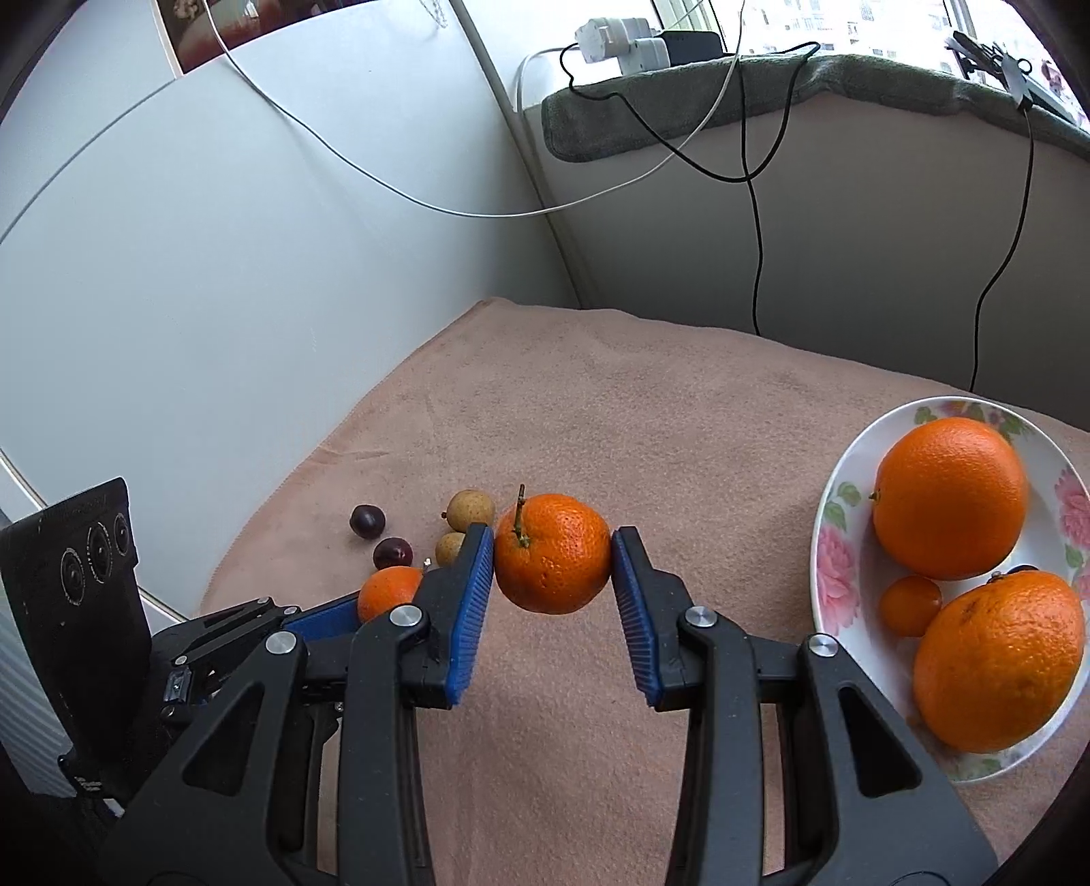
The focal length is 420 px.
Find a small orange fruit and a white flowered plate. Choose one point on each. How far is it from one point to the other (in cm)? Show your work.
Small orange fruit: at (554, 561), depth ≈ 10.8 cm
White flowered plate: at (853, 570), depth ≈ 12.7 cm
Gap in the image plane ≈ 12.1 cm
Depth gap = 12.7 - 10.8 = 1.9 cm
Total distance = √(gap in the image plane² + depth gap²) = √(12.1² + 1.9²) = 12.2 cm
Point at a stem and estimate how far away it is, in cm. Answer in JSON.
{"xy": [524, 540], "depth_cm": 11.2}
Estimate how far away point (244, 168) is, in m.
0.225
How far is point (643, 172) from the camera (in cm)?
35.7
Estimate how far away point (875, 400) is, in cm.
19.2
